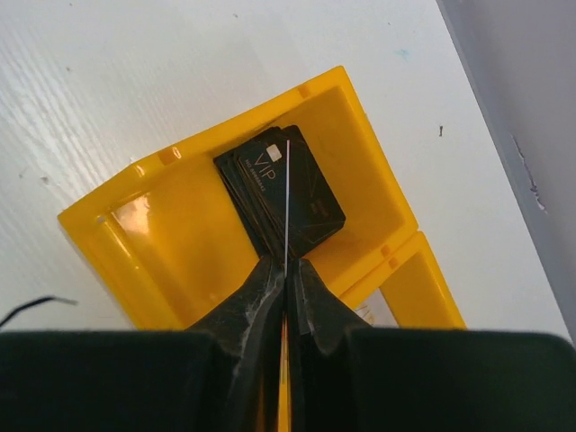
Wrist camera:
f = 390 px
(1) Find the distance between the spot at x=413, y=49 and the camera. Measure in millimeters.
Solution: Approximately 371 millimeters.
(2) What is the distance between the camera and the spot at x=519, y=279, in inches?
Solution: Approximately 17.1 inches.
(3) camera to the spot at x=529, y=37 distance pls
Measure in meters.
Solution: Approximately 0.386 meters.
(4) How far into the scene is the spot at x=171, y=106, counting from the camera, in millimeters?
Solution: Approximately 263 millimeters.
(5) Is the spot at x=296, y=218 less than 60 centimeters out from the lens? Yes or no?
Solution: Yes.
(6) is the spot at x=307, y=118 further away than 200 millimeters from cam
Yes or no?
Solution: Yes.
